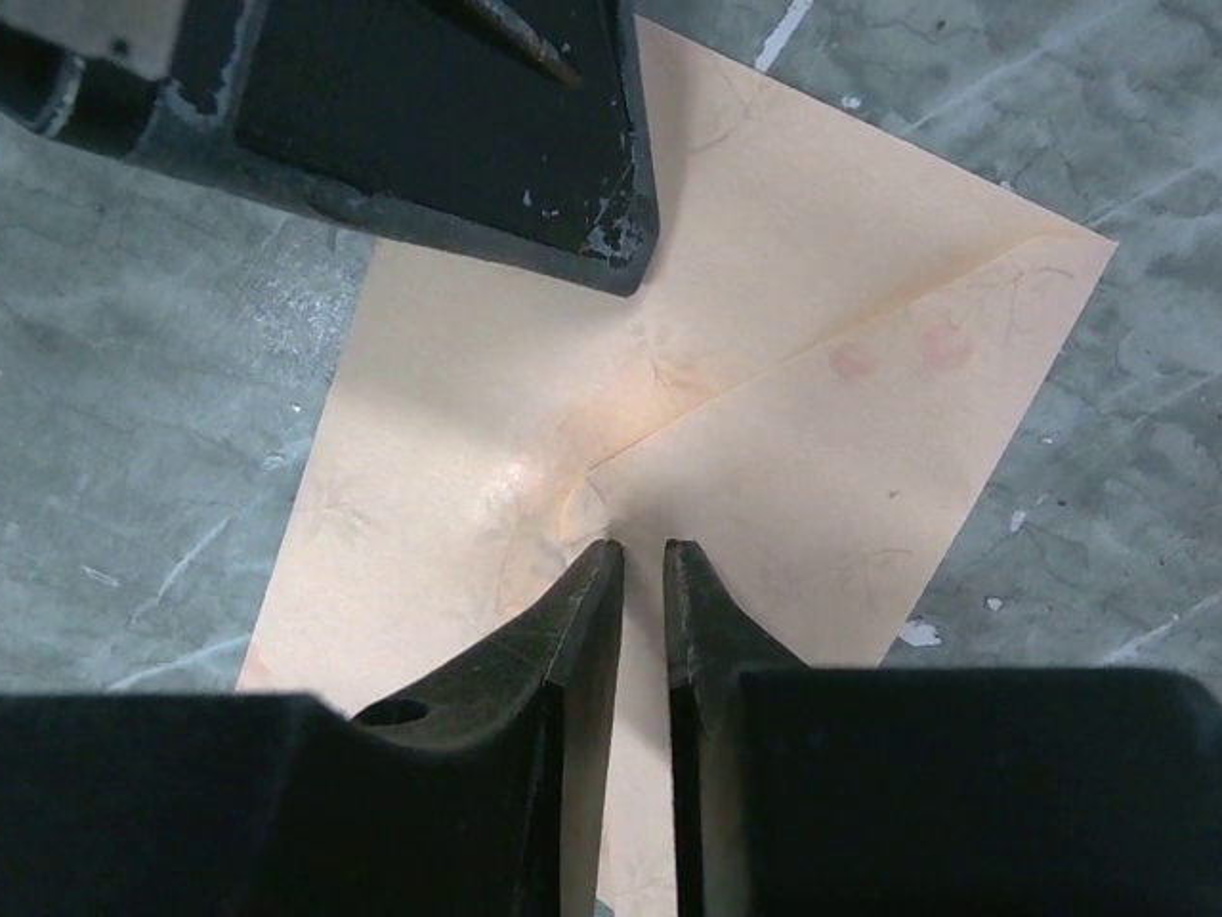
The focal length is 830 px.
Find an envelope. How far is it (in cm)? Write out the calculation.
Location: (770, 409)
Edge pixels: (365, 286), (911, 605)
Size in pixels = sqrt((911 - 365)^2 + (605 - 286)^2) = 632 px
Physical size: about 11.3 cm
Distance from the camera = focal length * physical size / size in pixels = 830 * 11.3 / 632 = 14.8 cm
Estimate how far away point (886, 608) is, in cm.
15.7
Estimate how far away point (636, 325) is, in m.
0.140
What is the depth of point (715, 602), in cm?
10.9
